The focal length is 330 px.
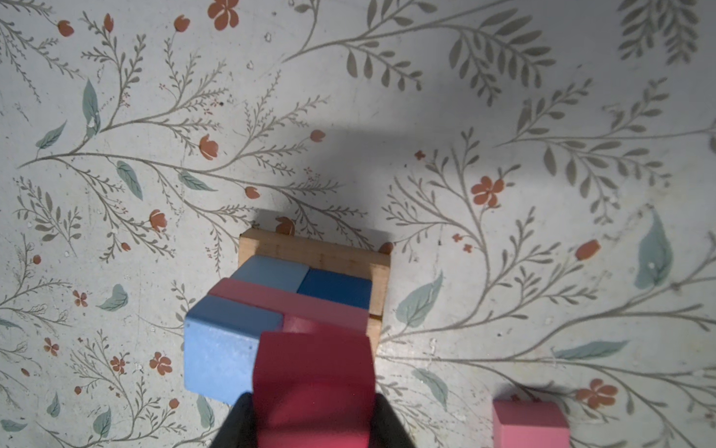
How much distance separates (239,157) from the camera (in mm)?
162

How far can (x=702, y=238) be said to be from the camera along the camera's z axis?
15.1cm

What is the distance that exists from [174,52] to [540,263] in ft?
0.648

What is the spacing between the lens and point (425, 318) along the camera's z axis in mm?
173

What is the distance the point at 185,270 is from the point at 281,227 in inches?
2.65

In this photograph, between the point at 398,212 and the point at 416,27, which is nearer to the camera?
the point at 416,27

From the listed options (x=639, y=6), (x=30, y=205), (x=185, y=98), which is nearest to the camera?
(x=639, y=6)

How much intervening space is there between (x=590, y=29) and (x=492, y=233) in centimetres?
8.0

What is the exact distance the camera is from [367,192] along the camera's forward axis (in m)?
0.160

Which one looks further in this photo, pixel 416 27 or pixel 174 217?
pixel 174 217

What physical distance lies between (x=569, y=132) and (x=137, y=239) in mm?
224

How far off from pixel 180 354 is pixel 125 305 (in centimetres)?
4.6

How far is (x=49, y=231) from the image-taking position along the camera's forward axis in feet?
0.612

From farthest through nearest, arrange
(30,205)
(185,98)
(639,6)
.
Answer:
1. (30,205)
2. (185,98)
3. (639,6)

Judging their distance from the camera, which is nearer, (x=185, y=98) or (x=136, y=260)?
(x=185, y=98)

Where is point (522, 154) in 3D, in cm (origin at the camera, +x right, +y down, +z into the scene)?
(6.8, -2.7, 14.9)

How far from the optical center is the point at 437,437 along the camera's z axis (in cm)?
19.0

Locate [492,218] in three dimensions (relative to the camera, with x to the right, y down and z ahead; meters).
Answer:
(0.059, -0.002, 0.157)

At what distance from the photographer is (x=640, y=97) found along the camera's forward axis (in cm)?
14.0

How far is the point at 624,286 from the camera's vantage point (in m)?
0.159

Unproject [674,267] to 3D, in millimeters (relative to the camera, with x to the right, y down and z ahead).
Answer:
(129, 17, 155)

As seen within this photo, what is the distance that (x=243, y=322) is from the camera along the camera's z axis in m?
0.103

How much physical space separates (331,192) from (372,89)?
4.8cm
